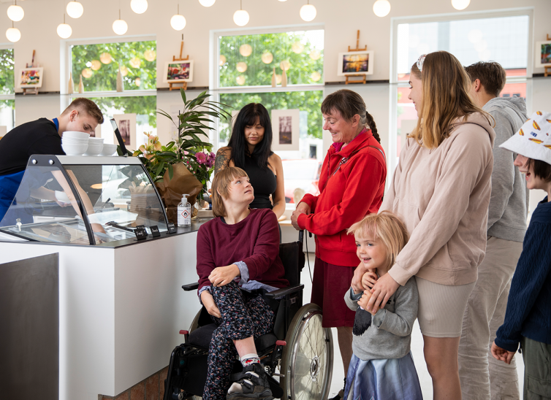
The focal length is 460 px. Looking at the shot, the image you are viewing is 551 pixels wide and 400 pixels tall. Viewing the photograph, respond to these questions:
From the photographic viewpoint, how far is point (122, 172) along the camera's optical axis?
2.29m

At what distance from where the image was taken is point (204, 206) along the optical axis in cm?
331

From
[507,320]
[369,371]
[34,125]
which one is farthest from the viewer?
[34,125]

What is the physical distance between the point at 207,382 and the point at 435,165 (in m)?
1.17

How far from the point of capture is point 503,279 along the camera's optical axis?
6.63 ft

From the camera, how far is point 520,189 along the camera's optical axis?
2.06 meters

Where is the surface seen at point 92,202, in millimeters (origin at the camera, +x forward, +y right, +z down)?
(2021, -796, 11)

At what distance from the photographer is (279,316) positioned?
6.71ft

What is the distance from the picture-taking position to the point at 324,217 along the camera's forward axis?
2.08 metres

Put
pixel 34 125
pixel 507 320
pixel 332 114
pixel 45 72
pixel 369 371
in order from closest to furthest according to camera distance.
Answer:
pixel 507 320, pixel 369 371, pixel 332 114, pixel 34 125, pixel 45 72

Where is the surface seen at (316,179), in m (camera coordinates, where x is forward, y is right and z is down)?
(6.72, 0.59, -0.30)

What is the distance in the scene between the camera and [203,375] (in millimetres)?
1892

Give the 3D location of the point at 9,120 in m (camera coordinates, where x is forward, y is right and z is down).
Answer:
(7.92, -4.54, -1.36)

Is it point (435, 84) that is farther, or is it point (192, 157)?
point (192, 157)

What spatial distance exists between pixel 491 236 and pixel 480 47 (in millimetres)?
4804

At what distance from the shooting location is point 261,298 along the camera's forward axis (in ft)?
6.71

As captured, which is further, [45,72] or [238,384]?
[45,72]

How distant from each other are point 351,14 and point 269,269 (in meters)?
5.03

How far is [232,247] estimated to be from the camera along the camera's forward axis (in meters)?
2.13

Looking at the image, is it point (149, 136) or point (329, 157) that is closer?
point (329, 157)

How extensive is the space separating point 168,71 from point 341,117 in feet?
17.5

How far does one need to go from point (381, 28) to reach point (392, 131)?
1.36 metres

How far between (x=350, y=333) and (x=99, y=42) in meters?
6.91
